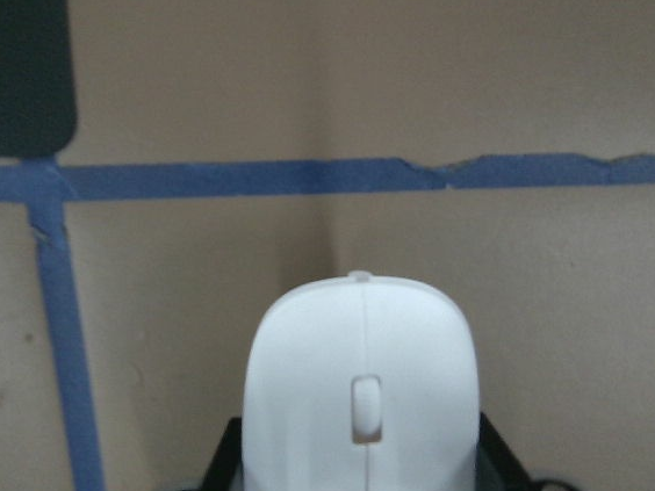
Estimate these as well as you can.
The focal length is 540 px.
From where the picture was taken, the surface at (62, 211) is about 15.0 cm away.
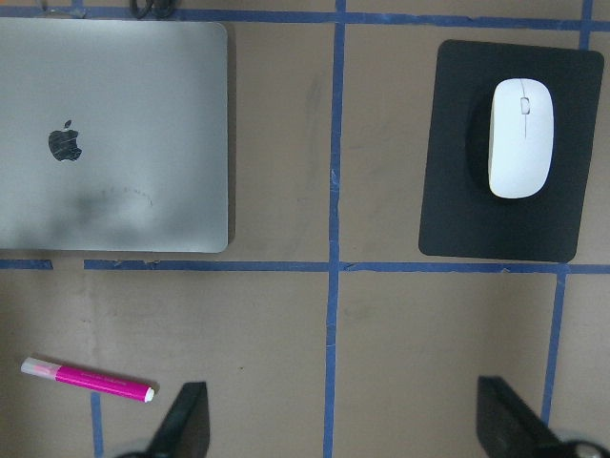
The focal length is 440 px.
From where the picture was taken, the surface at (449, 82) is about 42.4 cm away.
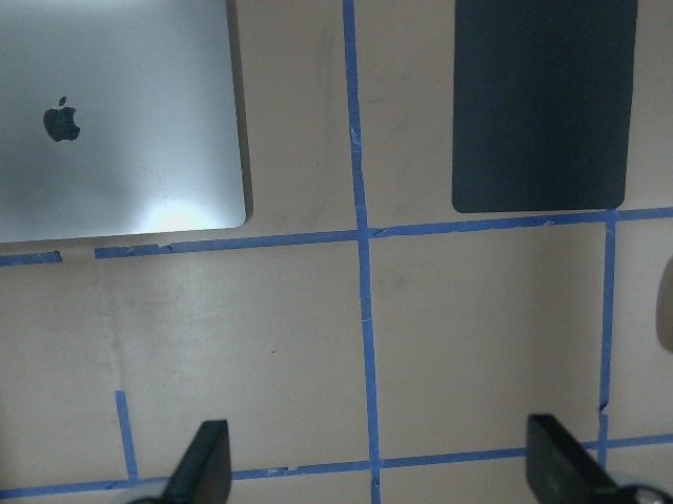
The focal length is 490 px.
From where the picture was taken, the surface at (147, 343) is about 46.8 cm away.
